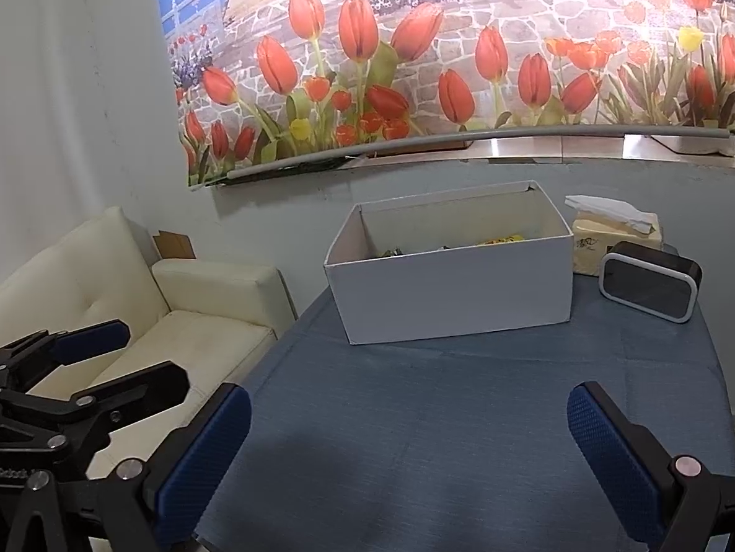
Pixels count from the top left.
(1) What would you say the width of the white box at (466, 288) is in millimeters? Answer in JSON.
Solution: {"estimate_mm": 281}
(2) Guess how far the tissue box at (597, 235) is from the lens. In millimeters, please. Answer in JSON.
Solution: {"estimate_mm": 479}
